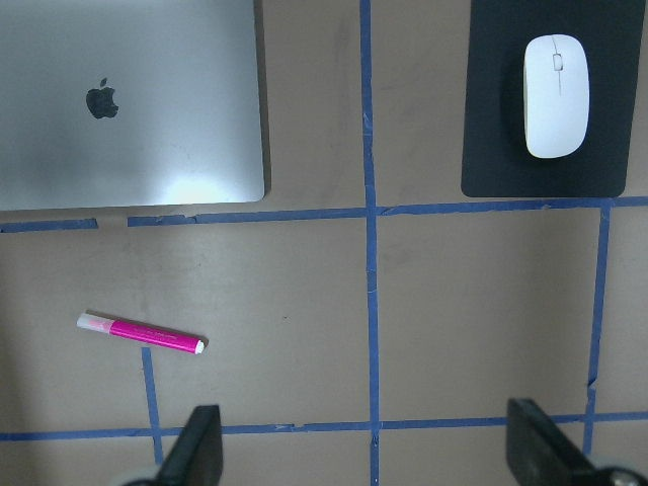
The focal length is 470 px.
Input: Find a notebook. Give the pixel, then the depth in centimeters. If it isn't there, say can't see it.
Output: (127, 102), 45.3 cm
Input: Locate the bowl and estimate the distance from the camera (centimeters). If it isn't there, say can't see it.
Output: can't see it
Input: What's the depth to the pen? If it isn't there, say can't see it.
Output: 49.7 cm
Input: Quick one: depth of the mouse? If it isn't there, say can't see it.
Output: 43.5 cm
